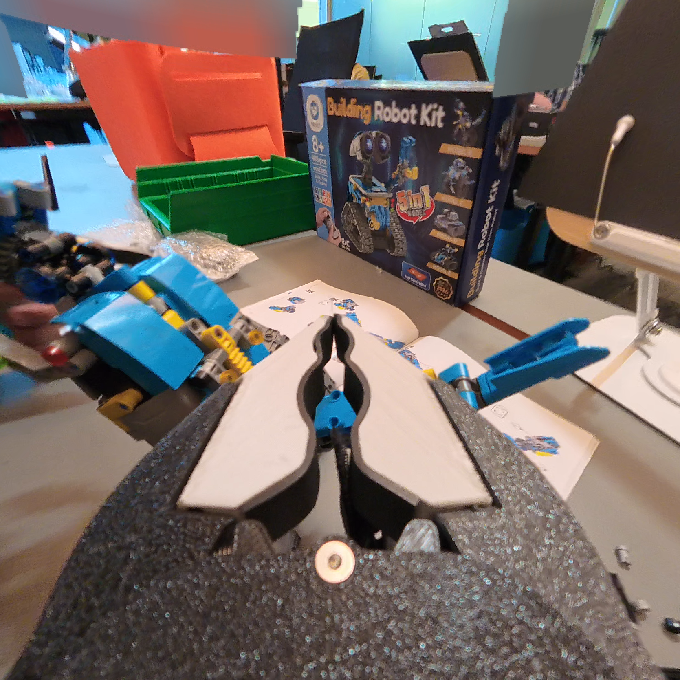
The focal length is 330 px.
How far back from the lens is the surface at [503, 133] in centimetres? Answer: 31.3 centimetres
Assess if the surface at [481, 32] is at a larger distance from the camera than the robot model at [137, 333]. Answer: yes
Is the green bin at [227, 197] nearer than 100 centimetres to the camera or not? Answer: yes
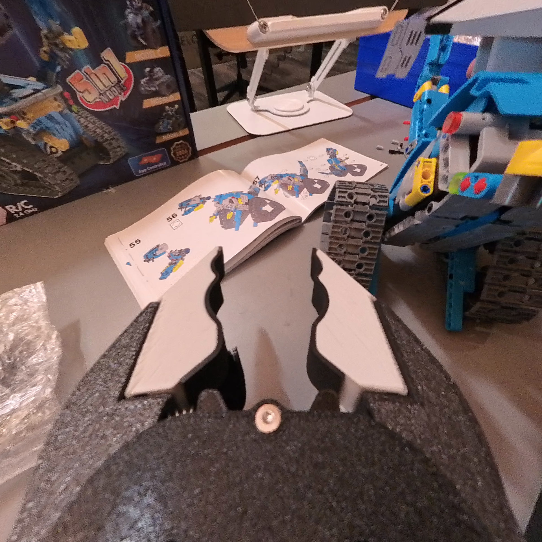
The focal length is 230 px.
How far back from the lens is the open instruction booklet at [234, 211] in centimetres? Answer: 24.7 centimetres
Assess if the track at [354, 228] is at a larger distance from the camera than the surface at [297, 141]. Answer: no
Is the grey table at [264, 293] nearer than 42 centimetres to the camera or not? Answer: yes
